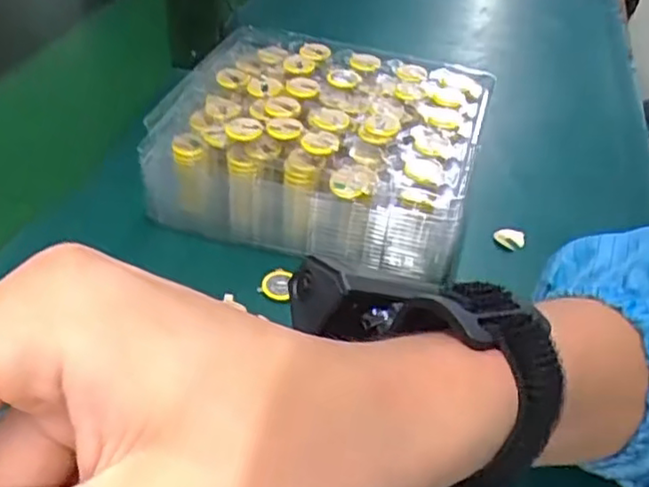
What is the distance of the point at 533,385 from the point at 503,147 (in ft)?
1.010

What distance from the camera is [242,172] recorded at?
34.2 cm

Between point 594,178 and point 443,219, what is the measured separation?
8.24 inches

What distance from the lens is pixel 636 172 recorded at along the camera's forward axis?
0.492 metres

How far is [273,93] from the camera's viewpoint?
36.7cm

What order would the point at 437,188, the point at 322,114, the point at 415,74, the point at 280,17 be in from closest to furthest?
the point at 437,188
the point at 322,114
the point at 415,74
the point at 280,17

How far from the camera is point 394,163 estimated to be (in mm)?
334

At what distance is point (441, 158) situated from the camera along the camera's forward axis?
0.337 meters

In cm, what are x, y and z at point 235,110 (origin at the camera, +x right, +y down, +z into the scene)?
(-5.0, -7.4, 36.7)

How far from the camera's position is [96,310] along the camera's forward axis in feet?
0.438

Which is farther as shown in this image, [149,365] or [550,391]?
[550,391]

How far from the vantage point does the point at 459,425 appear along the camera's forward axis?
166 millimetres

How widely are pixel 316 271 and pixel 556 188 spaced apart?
283 millimetres

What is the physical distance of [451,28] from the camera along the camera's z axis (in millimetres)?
592

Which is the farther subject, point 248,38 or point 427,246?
point 248,38

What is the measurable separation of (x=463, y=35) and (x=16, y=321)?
537 mm

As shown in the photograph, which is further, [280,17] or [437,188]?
[280,17]

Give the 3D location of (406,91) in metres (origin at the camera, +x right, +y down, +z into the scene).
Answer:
(0.047, -0.088, 0.379)

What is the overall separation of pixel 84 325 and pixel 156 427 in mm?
25

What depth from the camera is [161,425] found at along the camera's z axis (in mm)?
133

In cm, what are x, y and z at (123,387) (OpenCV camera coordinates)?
(-4.1, 2.9, 13.3)

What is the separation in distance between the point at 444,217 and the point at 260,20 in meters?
0.561

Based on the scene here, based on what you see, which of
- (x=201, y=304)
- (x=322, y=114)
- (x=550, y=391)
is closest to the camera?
(x=201, y=304)
